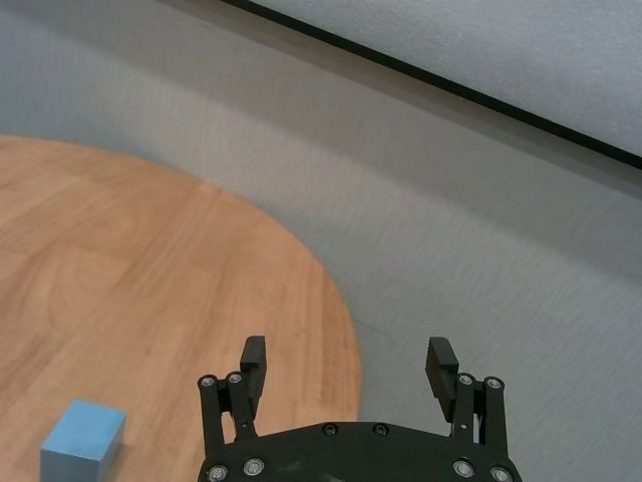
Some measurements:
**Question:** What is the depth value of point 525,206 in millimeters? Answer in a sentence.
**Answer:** Point 525,206 sits 488mm from the camera.

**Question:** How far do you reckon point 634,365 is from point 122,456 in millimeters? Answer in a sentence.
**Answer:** Measured in 3D, the distance from point 634,365 to point 122,456 is 617mm.

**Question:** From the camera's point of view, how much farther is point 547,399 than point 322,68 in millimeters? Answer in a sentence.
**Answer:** Seen from the camera, point 547,399 lies further off than point 322,68 by about 93mm.

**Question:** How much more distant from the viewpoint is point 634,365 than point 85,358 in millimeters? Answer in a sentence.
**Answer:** The distance from the camera to point 634,365 exceeds that to point 85,358 by 250mm.

